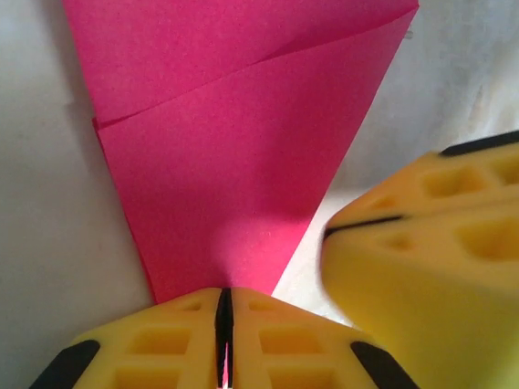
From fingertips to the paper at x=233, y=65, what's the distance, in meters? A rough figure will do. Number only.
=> 0.06
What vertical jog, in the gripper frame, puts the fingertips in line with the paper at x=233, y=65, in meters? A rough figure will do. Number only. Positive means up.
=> 0.06
